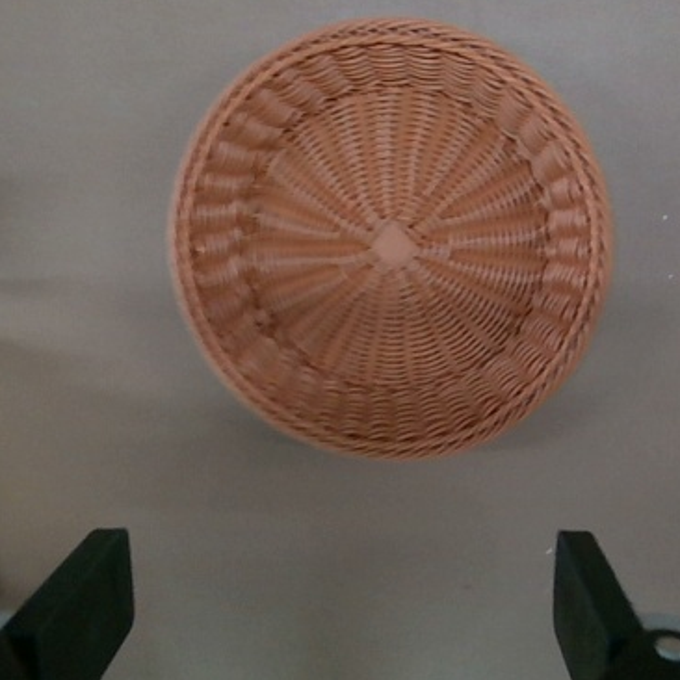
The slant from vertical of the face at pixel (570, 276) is 31 degrees.
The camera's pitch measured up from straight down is 17 degrees.
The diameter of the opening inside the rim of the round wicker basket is 27.5 centimeters.
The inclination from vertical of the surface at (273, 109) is 38 degrees.
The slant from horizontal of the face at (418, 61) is 61 degrees.
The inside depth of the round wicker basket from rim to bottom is 4.9 centimeters.
